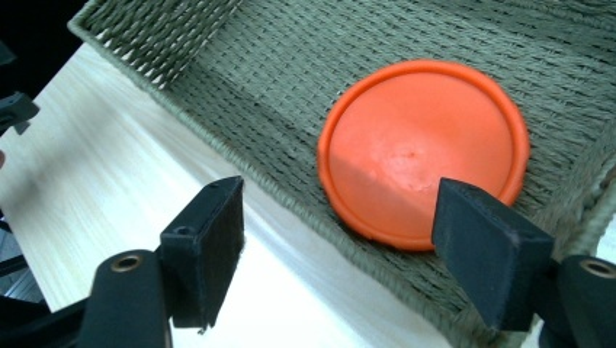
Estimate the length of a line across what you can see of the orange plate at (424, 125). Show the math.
True span ~ 14.7 cm
Edges: (330, 202), (509, 100)
Span in pixels = sqrt((509 - 330)**2 + (202 - 100)**2) = 206 px
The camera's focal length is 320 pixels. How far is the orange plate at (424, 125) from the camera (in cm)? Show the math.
Distance from the camera = focal length * true span / span in pixels = 320 * 14.7 / 206 = 22.8 cm
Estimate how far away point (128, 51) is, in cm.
31.9
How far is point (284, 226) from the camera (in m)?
0.277
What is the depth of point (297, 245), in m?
0.268
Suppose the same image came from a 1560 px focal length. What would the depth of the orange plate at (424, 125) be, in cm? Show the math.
Distance from the camera = focal length * true span / span in pixels = 1560 * 14.7 / 206 = 111.3 cm
